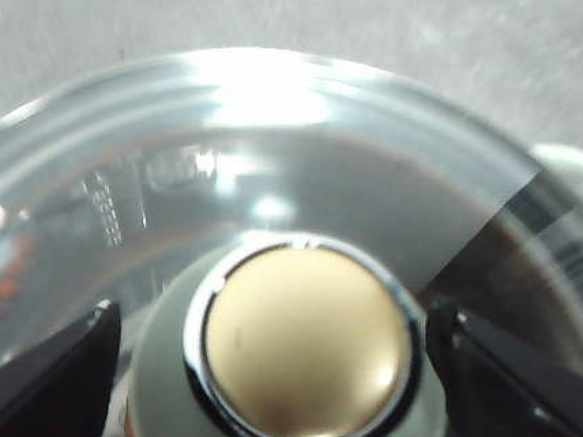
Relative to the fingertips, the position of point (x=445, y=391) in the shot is lower.
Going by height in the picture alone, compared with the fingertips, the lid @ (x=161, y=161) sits higher.
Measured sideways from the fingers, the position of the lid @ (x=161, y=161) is 1.6 inches to the left.
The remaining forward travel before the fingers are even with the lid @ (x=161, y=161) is 3.6 inches.
